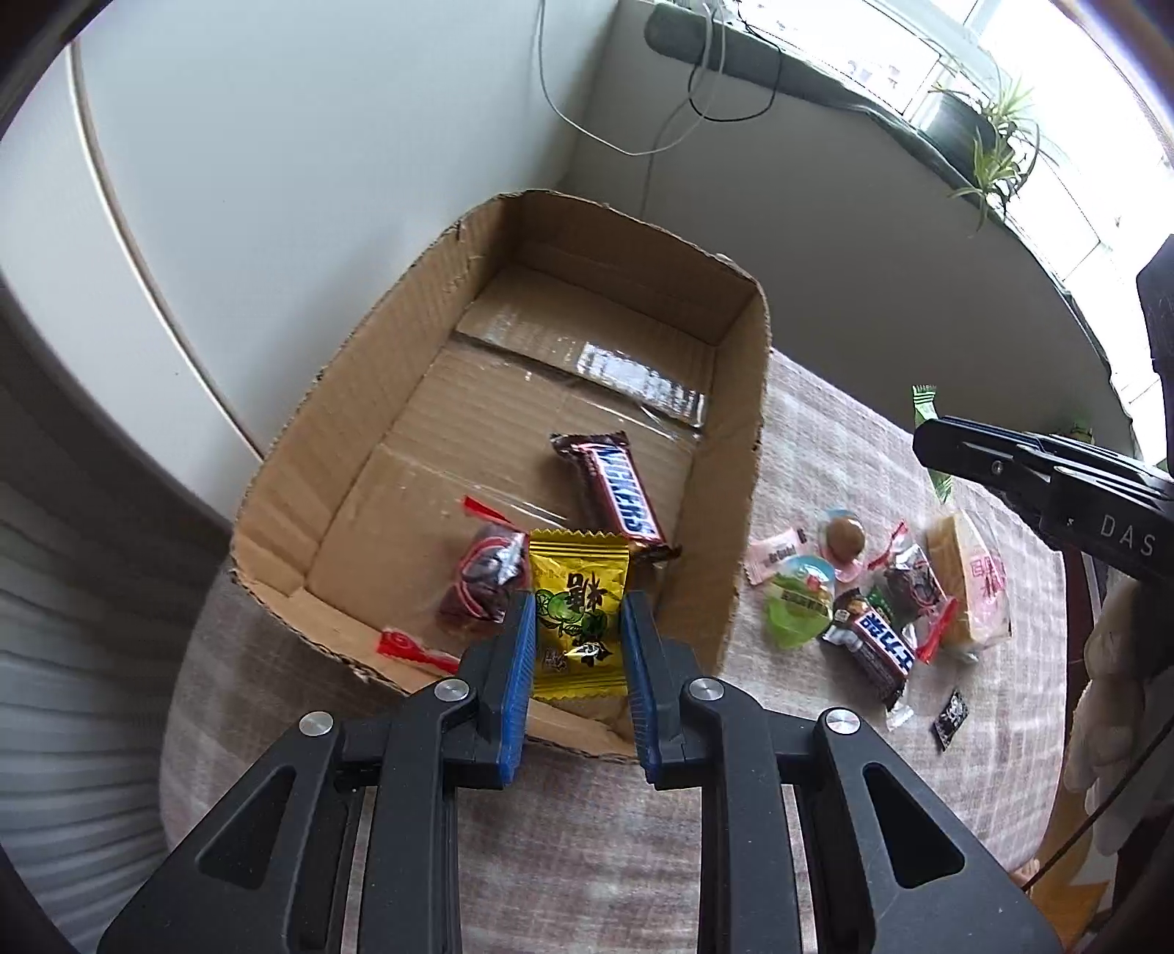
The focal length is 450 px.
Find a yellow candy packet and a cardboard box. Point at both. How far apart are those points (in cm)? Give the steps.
Yellow candy packet: at (580, 571), depth ≈ 12.1 cm
Cardboard box: at (552, 312), depth ≈ 26.1 cm
Offset across the image ≈ 13.0 cm
Depth offset = 26.1 − 12.1 = 14.0 cm
Distance = √(offset across the image² + depth offset²) = √(13.0² + 14.0²) = 19.1 cm
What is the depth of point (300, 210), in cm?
14.4
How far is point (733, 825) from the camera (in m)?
0.046
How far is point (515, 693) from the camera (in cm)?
8.0
